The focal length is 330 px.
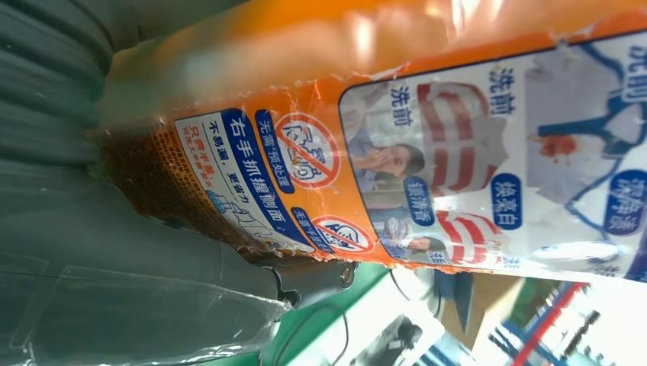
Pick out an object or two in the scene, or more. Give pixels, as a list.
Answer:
- printed label [426, 152]

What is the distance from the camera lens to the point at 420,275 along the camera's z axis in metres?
0.742
